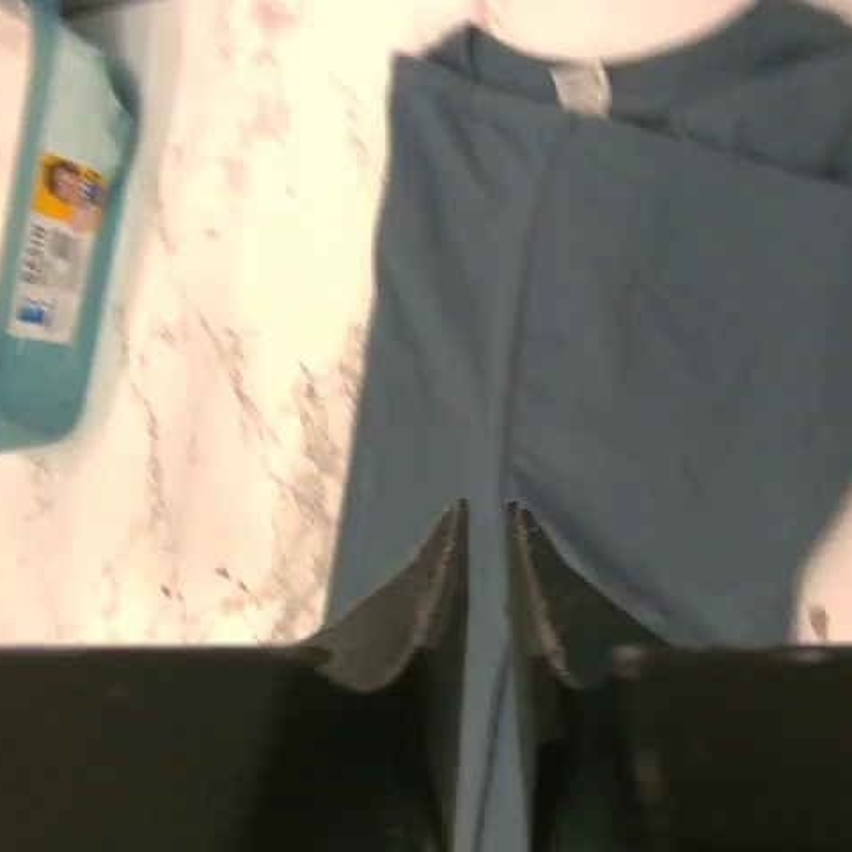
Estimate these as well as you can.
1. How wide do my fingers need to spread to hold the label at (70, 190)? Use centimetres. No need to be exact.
~4 centimetres.
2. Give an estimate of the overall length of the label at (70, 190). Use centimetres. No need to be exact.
~12 centimetres.
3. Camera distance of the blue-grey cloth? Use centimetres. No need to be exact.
~31 centimetres.
